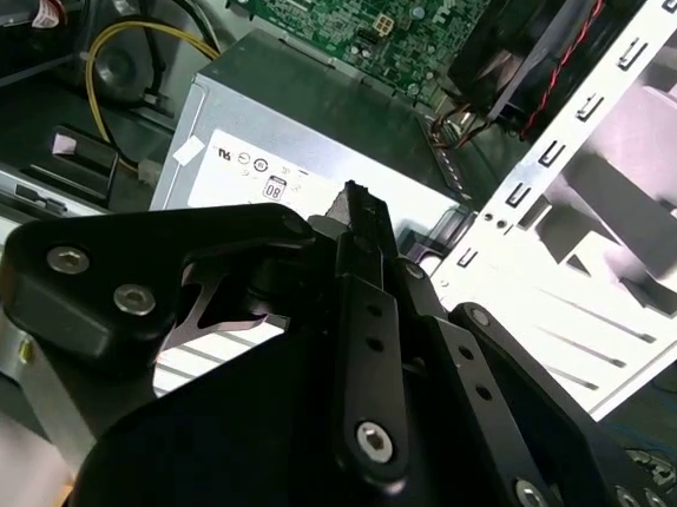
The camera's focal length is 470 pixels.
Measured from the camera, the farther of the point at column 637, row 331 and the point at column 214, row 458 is the point at column 637, row 331.
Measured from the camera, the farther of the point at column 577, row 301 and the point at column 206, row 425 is the point at column 577, row 301.
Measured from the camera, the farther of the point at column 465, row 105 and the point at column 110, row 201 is the point at column 465, row 105.
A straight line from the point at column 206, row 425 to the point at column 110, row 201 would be 0.199 metres long.
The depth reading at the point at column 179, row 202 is 0.224 metres.
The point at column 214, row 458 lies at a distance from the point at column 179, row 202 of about 0.182 metres.
